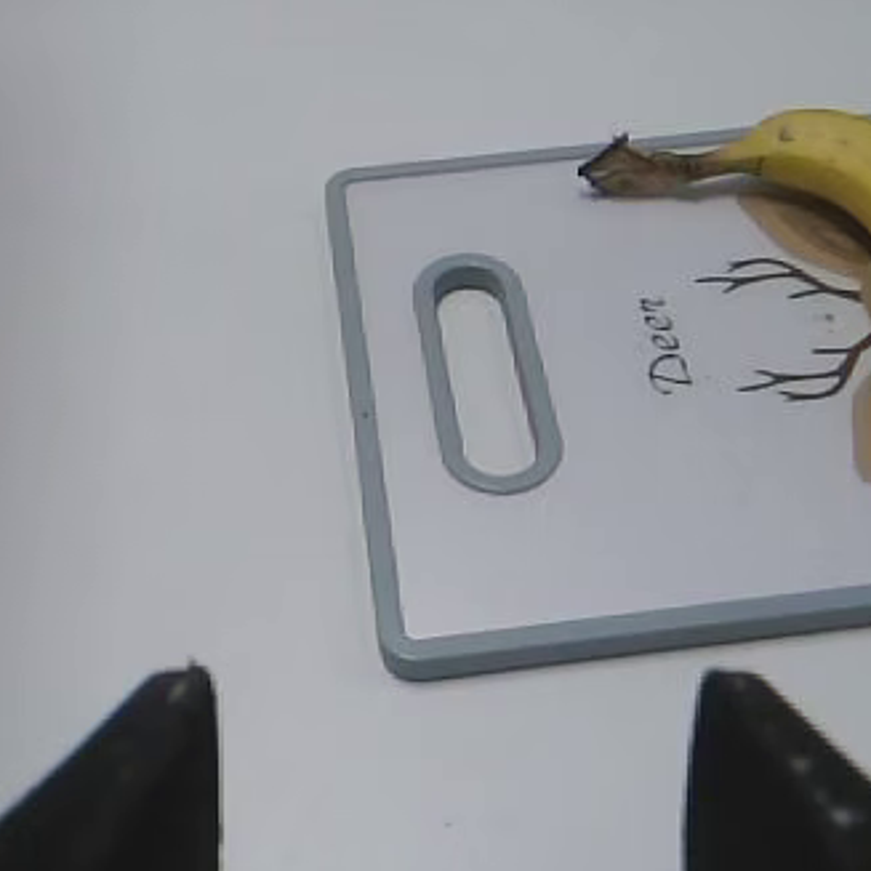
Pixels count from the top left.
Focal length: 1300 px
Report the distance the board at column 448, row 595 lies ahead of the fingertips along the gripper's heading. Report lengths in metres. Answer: Approx. 0.250 m.
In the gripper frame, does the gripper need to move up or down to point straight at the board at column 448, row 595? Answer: Down.
